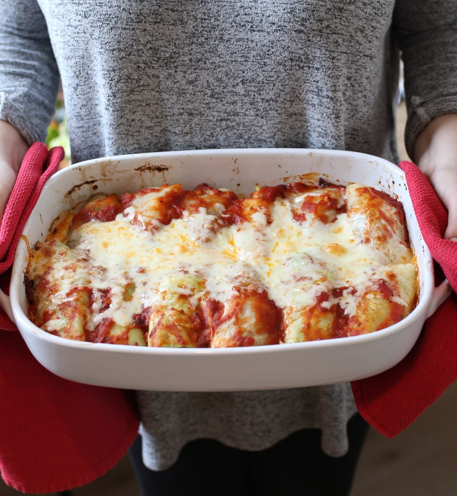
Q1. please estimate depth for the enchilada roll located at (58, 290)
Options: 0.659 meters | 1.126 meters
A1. 0.659 meters

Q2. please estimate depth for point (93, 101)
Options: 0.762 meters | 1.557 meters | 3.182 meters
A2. 0.762 meters

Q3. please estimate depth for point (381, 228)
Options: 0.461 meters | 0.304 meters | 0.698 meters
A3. 0.698 meters

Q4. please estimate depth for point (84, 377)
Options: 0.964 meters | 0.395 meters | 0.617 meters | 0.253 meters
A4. 0.617 meters

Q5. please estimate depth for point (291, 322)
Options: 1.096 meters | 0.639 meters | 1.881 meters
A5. 0.639 meters

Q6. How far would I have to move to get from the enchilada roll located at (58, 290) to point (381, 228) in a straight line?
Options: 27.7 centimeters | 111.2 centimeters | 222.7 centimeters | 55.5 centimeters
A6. 27.7 centimeters

